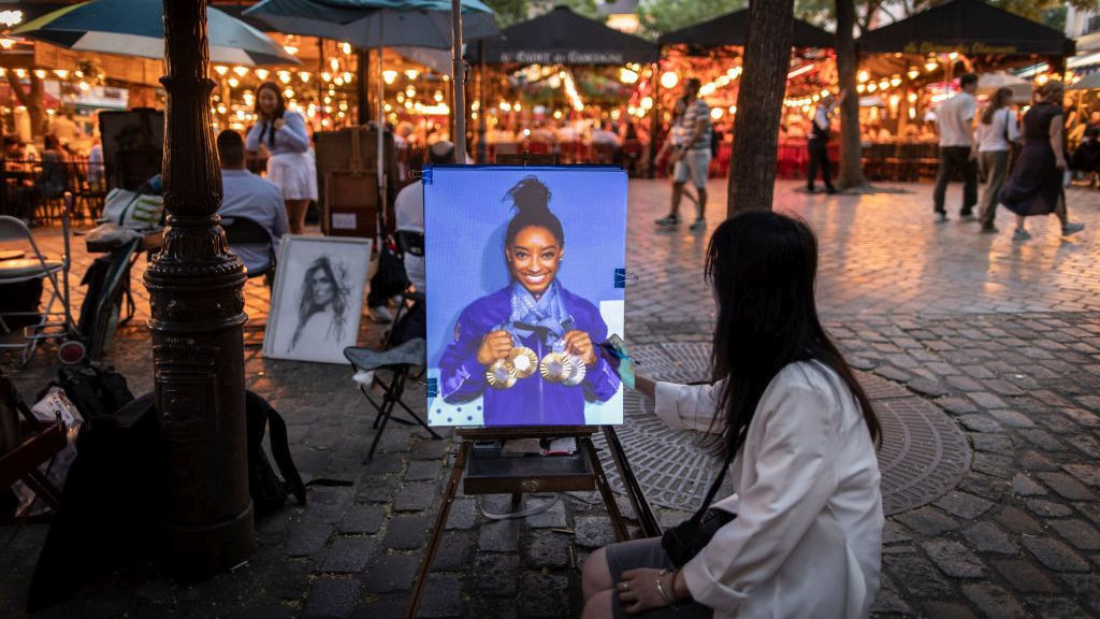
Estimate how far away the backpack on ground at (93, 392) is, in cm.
355.3
